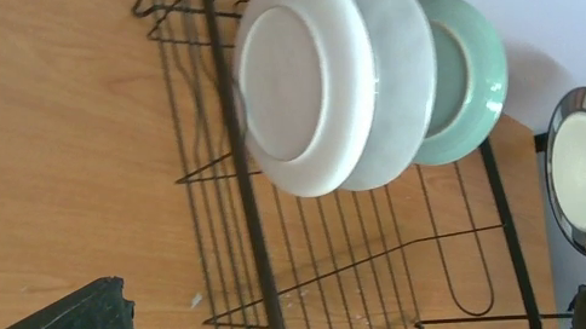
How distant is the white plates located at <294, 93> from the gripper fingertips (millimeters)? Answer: Close to 309 mm.
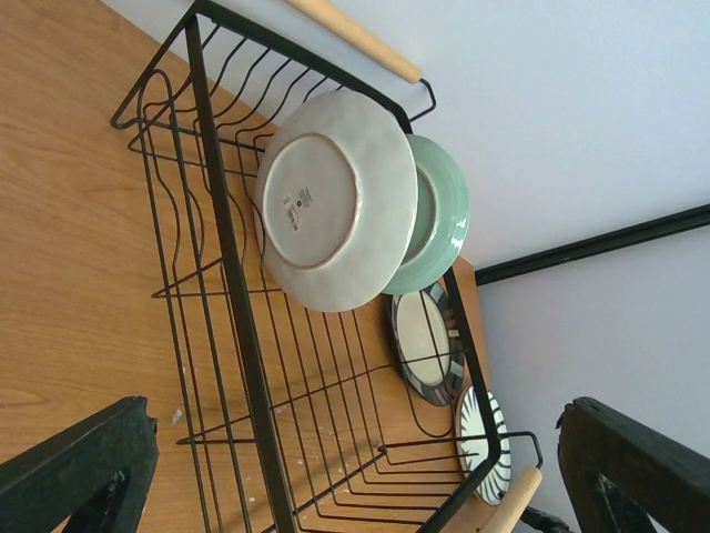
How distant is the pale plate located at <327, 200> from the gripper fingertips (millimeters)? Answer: Close to 321 mm.
